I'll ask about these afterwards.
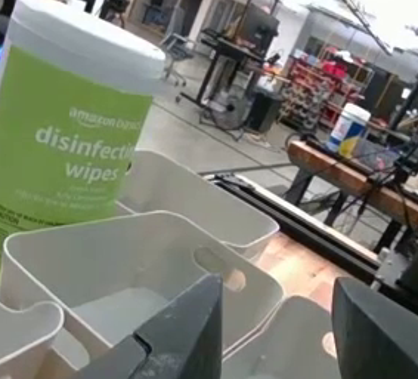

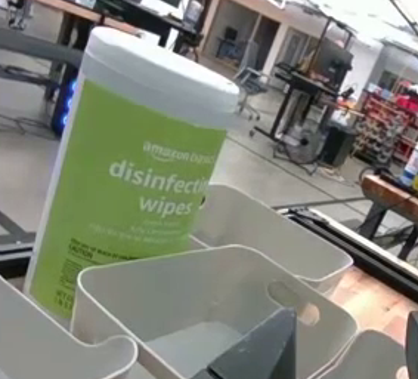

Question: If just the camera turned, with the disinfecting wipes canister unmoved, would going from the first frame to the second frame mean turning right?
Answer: no

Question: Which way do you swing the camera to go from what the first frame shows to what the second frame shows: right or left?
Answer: left

